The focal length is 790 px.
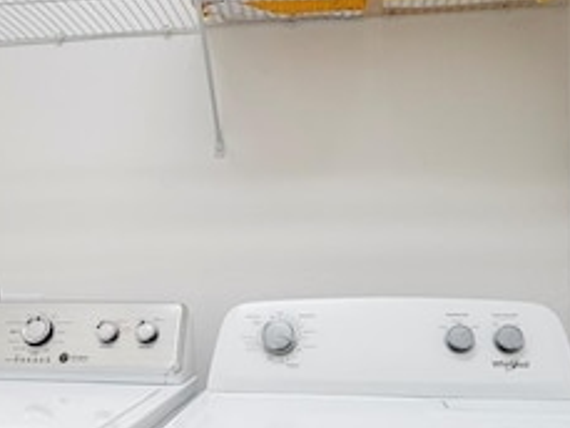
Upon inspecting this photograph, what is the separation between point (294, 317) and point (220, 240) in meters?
0.33

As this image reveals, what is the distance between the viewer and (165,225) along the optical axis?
5.78ft

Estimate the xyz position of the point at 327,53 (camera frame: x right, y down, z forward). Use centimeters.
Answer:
(8, -35, 177)

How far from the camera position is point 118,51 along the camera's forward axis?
1.79 meters

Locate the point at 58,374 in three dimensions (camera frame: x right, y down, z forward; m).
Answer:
(-0.45, 0.32, 1.49)

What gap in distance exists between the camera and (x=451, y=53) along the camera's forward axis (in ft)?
5.77

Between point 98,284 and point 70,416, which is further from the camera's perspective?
point 98,284

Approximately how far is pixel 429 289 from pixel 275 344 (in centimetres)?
42

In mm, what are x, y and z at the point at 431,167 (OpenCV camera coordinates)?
(301, -96, 1746)

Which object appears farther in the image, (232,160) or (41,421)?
(232,160)

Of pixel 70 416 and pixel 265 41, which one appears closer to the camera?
pixel 70 416

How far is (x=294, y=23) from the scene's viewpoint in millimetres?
1772

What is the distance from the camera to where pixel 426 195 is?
5.72 feet

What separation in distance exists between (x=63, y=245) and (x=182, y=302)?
1.06ft

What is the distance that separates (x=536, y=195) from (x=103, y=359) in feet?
3.13

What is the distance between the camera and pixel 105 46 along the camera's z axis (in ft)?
5.87

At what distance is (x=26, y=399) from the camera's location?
4.26ft

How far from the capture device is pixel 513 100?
5.74ft

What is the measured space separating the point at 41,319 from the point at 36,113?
1.72 feet

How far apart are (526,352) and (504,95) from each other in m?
0.57

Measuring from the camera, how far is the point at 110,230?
1.77 meters

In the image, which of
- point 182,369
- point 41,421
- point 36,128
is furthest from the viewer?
point 36,128

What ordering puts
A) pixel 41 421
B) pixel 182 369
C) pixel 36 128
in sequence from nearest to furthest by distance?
pixel 41 421
pixel 182 369
pixel 36 128
